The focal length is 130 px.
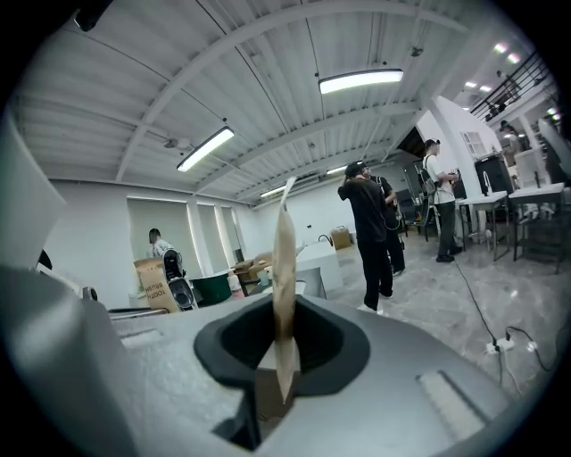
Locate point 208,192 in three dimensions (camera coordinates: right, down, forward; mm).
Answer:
(-2290, -1060, 3557)

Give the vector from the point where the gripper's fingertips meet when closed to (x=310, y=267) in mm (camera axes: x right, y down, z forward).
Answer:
(394, 588, 2050)

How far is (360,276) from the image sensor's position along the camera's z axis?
2138mm

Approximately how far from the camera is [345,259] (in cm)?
327.7

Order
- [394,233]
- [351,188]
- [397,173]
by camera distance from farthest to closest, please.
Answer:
[397,173] → [394,233] → [351,188]

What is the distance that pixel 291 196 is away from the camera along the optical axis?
496.4 cm

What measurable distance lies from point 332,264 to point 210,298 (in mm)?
2628

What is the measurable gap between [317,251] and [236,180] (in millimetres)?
3014

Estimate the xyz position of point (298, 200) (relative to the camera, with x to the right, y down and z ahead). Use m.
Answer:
(0.439, -1.037, 4.889)

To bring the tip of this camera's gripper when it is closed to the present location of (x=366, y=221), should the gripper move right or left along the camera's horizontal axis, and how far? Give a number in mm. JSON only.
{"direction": "right", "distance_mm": 781}

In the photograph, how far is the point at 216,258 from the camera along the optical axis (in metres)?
3.64

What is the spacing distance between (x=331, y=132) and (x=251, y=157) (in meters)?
1.86

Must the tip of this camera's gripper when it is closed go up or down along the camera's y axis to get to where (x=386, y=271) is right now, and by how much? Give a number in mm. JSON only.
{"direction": "down", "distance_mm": 435}

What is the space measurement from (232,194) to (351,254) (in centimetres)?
438.3

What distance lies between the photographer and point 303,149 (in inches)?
120.47

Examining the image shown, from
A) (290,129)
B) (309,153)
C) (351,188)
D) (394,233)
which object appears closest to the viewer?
(351,188)

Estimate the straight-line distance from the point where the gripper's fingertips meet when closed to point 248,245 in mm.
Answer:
5073

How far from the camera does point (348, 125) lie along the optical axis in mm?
2367

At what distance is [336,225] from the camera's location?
4614 mm

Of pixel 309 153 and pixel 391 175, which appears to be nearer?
pixel 309 153

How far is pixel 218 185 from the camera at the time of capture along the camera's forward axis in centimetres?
362.9

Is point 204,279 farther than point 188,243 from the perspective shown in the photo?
No

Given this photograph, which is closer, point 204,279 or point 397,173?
point 204,279

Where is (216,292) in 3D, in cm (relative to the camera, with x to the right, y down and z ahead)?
(-152.0, 138.4, 257.1)

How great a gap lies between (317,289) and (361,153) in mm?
4287

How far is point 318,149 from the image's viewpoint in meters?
3.22

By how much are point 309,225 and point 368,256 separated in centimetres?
366.3
